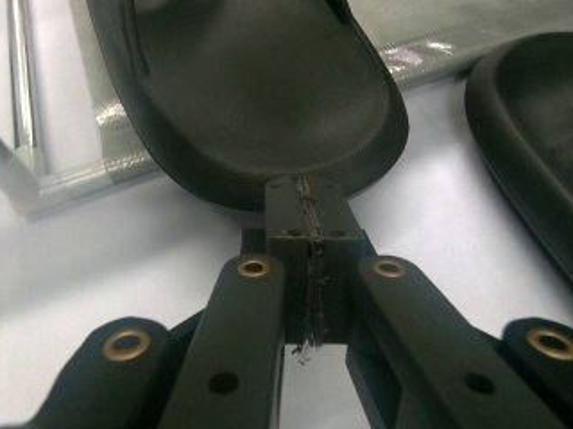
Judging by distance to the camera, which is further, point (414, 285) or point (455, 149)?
point (455, 149)

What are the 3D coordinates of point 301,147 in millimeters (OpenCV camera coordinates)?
(5, -21, 122)

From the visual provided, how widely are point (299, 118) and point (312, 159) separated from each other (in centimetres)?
2.2

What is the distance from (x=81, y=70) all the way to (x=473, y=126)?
0.597 ft

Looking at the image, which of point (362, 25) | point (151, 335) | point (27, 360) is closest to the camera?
point (151, 335)

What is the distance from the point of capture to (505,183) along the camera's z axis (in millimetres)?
142

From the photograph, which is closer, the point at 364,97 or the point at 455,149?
the point at 364,97

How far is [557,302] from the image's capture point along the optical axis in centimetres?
12.8

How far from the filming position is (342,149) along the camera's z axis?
0.395ft

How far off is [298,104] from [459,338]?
0.100 meters

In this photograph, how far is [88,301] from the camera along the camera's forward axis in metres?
0.127

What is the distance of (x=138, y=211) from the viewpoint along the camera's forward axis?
14.5 cm

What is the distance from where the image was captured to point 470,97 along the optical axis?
0.524 ft

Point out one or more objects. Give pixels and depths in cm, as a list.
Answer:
- black slide sandal (253, 84): 14.4 cm

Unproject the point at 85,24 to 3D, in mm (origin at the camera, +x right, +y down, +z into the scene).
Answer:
(-111, -105, 210)

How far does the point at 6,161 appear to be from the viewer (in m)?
0.124

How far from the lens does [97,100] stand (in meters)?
0.176

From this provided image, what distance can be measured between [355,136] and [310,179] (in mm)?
28
